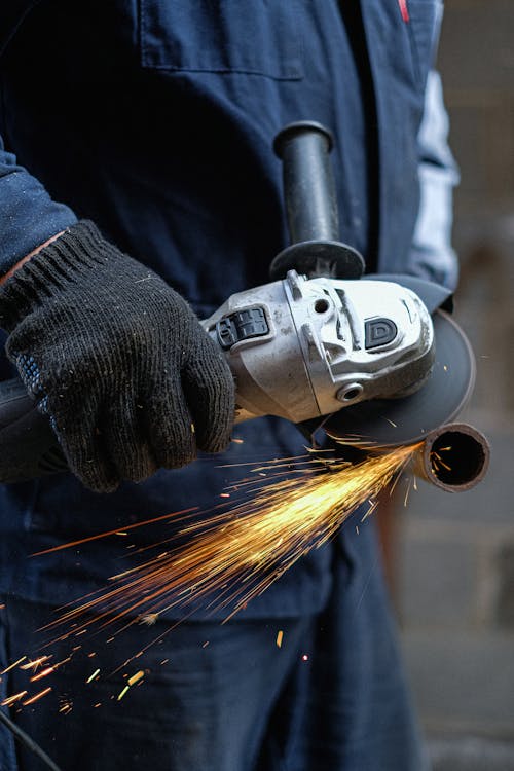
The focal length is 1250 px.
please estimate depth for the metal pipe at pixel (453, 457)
35.8 in.
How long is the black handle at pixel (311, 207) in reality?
4.6 in.
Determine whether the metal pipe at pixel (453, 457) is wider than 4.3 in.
No.
